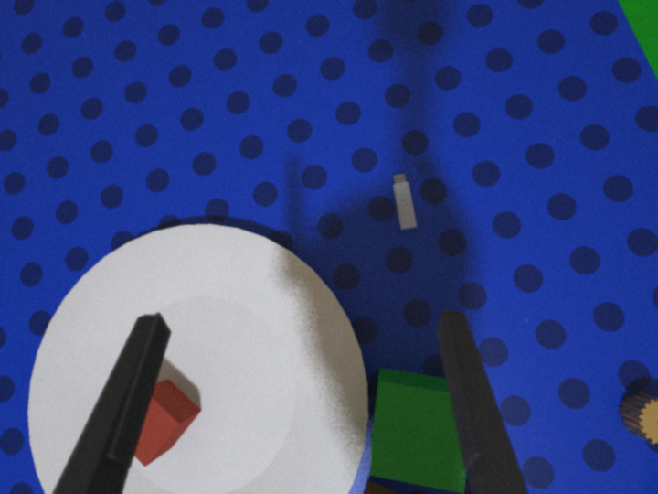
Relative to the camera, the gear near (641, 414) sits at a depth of 24.0 cm.
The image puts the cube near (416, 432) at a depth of 22.5 cm.
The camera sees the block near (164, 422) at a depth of 25.4 cm.
